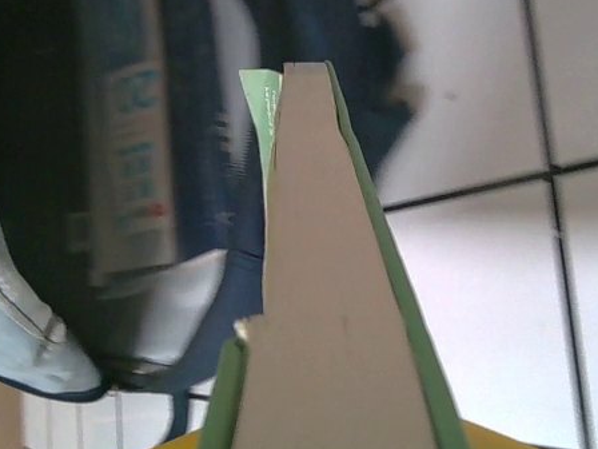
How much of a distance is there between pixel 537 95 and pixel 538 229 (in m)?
0.050

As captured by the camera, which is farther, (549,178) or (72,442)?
(72,442)

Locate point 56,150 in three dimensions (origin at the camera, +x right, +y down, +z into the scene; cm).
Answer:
(-14.3, -4.4, 31.8)

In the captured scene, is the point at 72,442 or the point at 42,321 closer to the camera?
the point at 42,321

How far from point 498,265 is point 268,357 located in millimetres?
163

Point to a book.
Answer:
[124, 161]

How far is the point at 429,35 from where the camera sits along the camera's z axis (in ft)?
0.756

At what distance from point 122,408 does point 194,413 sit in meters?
0.125

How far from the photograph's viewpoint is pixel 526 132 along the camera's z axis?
0.642 feet

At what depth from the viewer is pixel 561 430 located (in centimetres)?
18.1

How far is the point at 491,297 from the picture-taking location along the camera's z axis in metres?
0.204

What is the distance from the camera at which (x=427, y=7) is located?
0.760 feet

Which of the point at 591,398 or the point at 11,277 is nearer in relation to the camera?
the point at 591,398

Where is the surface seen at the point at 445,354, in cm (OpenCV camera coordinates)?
(6.2, 5.5, 21.9)

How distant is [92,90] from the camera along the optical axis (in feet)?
1.021

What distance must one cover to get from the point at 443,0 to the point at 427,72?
0.031 metres

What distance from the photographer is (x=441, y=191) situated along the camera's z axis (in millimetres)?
223

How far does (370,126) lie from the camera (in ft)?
0.774
